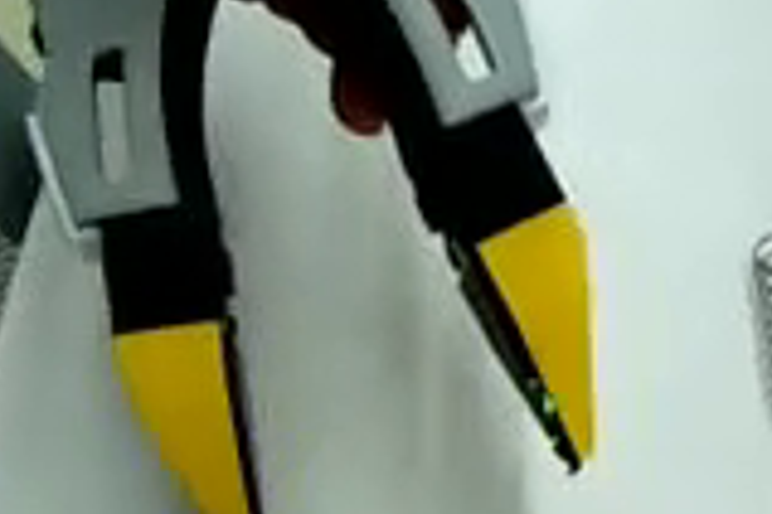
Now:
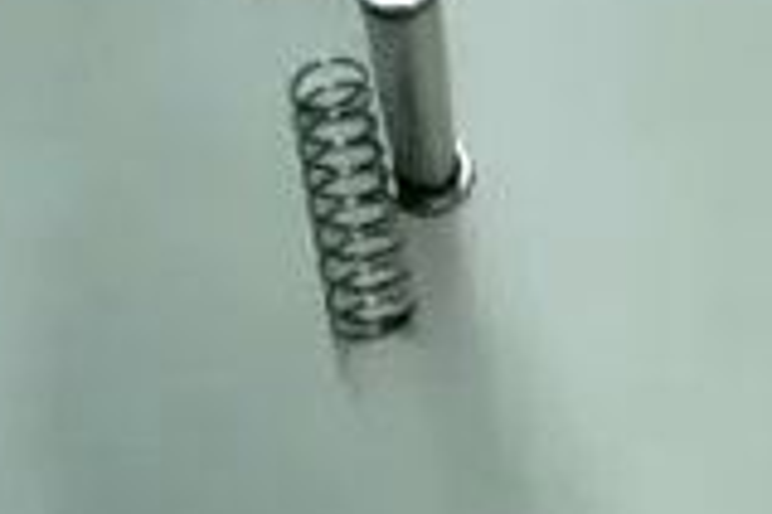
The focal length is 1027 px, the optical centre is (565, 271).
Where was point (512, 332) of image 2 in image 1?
out of view
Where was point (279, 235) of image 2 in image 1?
out of view
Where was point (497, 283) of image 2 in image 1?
out of view
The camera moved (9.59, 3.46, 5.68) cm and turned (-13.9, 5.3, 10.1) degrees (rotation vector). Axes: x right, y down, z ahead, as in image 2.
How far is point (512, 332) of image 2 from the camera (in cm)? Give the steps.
In image 1: out of view, so can't triangulate
Depth ≈ 17.7 cm
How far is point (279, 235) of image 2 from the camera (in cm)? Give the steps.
In image 1: out of view, so can't triangulate
Depth ≈ 18.2 cm
